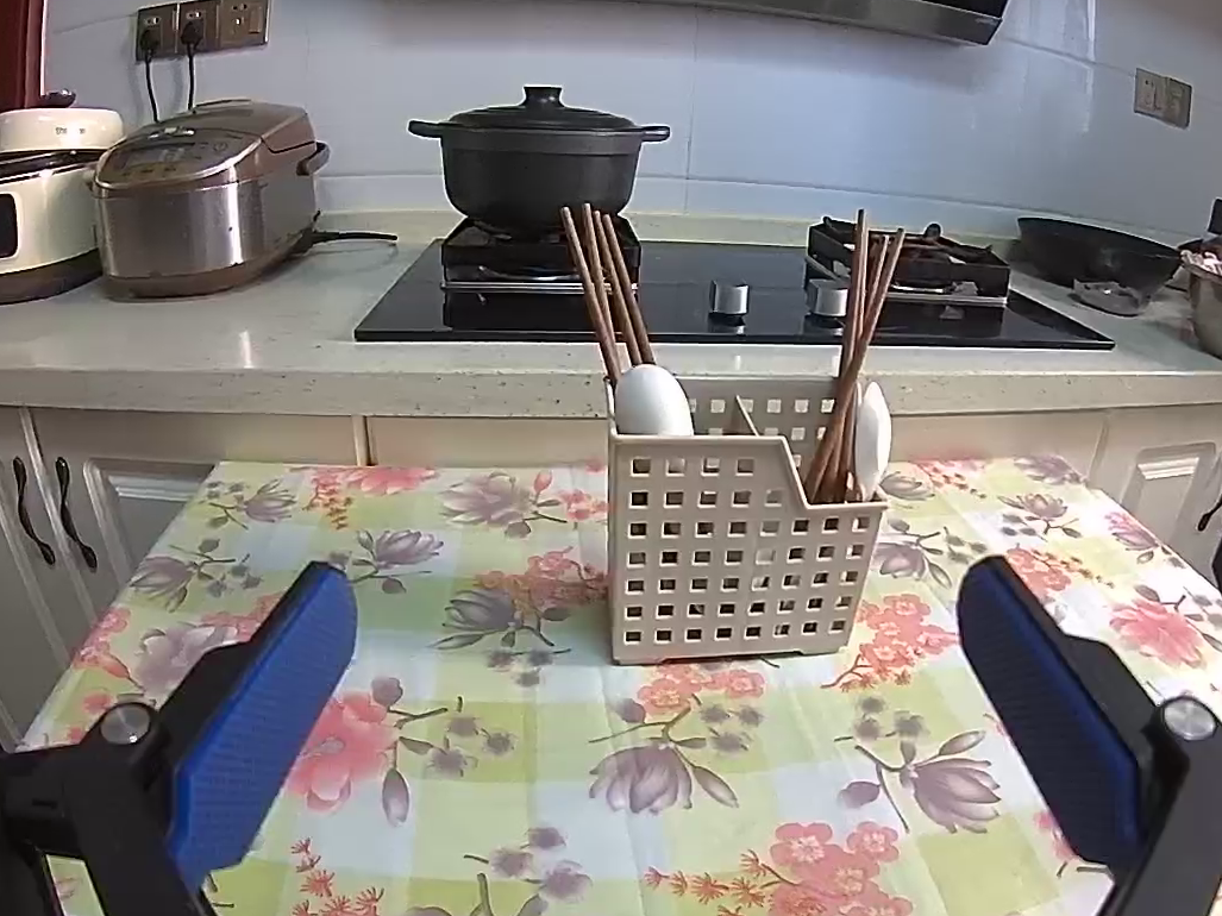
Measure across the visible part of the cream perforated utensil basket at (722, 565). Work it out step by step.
Physical size ≈ 15.8 cm
Opposite edges: (745, 382), (749, 656)
Size in pixels = √((749 − 745)² + (656 − 382)²) = 274 px
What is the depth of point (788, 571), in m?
0.376
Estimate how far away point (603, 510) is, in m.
0.554
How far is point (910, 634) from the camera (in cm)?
42.0
